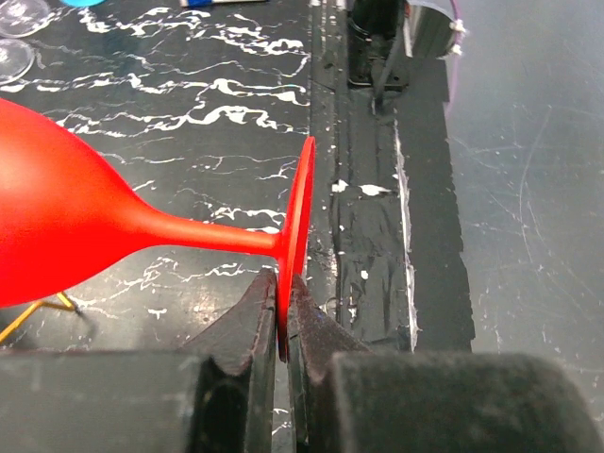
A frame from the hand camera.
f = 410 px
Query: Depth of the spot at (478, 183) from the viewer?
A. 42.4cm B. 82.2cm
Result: A
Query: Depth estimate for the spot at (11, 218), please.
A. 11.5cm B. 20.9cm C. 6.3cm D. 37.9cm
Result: A
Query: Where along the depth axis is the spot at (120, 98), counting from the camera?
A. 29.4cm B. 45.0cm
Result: B
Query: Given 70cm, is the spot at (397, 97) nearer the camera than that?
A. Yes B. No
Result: A
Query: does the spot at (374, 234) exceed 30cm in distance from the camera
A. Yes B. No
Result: A
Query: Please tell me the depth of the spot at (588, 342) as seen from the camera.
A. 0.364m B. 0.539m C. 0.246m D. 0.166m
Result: A
